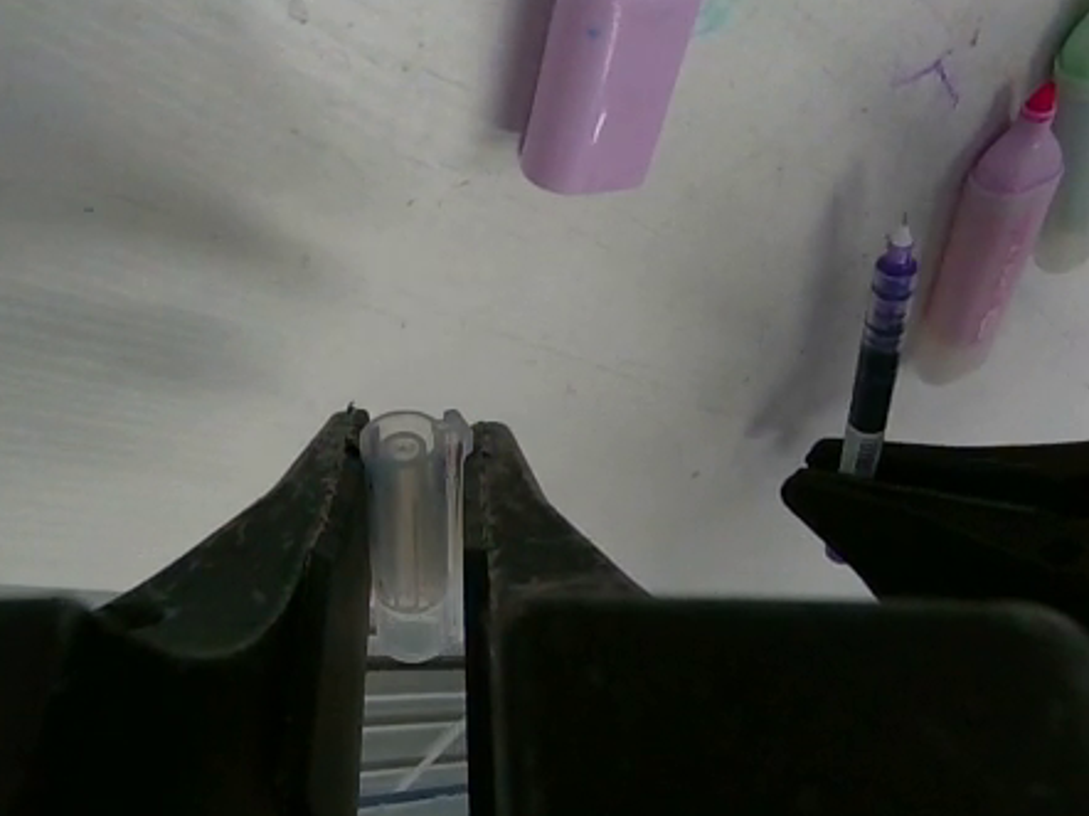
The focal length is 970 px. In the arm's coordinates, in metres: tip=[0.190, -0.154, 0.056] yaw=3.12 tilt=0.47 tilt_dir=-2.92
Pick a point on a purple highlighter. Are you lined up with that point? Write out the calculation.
Purple highlighter: at (629, 1)
Where the gripper would land: (424, 438)
Offset right in the image ≈ 0.046 m
Offset up in the image ≈ 0.051 m
Image right, in the arm's axes = (cos(yaw), sin(yaw)) = (cos(3.12), sin(3.12)) = (-1.000, 0.022)
Image up, in the arm's axes = (-sin(yaw), cos(yaw)) = (-0.022, -1.000)
Move = offset right * image right + offset up * image up = 0.046 * (-1.000, 0.022) + 0.051 * (-0.022, -1.000) = (-0.047, -0.050) m
New position = tip + move = (0.190, -0.154) + (-0.047, -0.050) = (0.143, -0.204) m
Distance to move = sqrt((-0.047)^2 + (-0.050)^2) = 0.069 m
Lined up (within 0.02 m)? 0.069 >= 0.02, so no
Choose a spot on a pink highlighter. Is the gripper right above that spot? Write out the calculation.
Pink highlighter: at (1011, 186)
Where the gripper would land: (424, 438)
Offset right in the image ≈ 0.167 m
Offset up in the image ≈ -0.022 m (as if seen from straight overhead; perspective puts the point's pixel above the landing spot)
Image right, in the arm's axes = (cos(yaw), sin(yaw)) = (cos(3.12), sin(3.12)) = (-1.000, 0.022)
Image up, in the arm's axes = (-sin(yaw), cos(yaw)) = (-0.022, -1.000)
Move = offset right * image right + offset up * image up = 0.167 * (-1.000, 0.022) + (-0.022) * (-0.022, -1.000) = (-0.167, 0.026) m
New position = tip + move = (0.190, -0.154) + (-0.167, 0.026) = (0.023, -0.128) m
Distance to move = sqrt((-0.167)^2 + 0.026^2) = 0.169 m
Lined up (within 0.02 m)? 0.169 >= 0.02, so no
